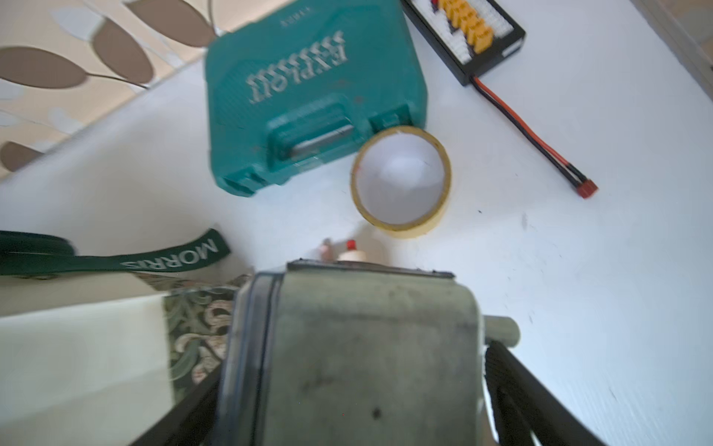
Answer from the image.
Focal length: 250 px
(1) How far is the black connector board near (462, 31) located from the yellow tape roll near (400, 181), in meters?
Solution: Just about 0.164 meters.
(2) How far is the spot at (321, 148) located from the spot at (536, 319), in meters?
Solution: Just about 0.245 meters.
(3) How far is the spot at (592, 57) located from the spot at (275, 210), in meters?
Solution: Just about 0.368 meters.
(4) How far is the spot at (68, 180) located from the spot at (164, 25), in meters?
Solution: Just about 0.309 meters.
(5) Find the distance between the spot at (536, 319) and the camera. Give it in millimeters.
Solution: It's about 213 millimeters away.
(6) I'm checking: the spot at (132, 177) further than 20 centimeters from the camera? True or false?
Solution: True
